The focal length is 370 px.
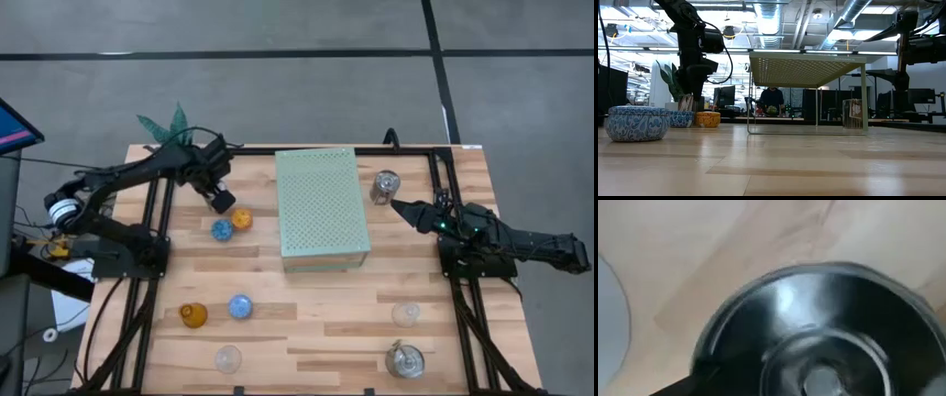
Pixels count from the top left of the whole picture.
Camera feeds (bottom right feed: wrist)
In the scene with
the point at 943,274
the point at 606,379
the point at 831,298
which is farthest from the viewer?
the point at 606,379

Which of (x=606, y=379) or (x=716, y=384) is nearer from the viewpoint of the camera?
(x=716, y=384)

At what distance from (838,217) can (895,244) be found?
0.03 metres

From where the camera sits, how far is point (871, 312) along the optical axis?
0.310 ft

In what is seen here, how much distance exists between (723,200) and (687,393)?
0.385 feet

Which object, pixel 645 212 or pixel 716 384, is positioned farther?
pixel 645 212

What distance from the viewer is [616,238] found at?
194 millimetres

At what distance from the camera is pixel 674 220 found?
188 mm

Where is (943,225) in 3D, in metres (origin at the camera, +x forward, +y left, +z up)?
(0.162, -0.078, 0.033)

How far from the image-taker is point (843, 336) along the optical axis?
0.10 meters

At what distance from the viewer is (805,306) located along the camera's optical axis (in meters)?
0.10

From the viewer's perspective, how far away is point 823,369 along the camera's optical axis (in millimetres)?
96

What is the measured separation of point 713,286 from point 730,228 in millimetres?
28

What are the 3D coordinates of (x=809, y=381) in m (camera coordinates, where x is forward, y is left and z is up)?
(0.096, -0.010, -0.022)

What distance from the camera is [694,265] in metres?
0.19

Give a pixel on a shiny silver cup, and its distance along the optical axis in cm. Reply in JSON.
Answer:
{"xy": [829, 387], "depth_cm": 9.5}

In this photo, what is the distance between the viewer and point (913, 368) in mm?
93
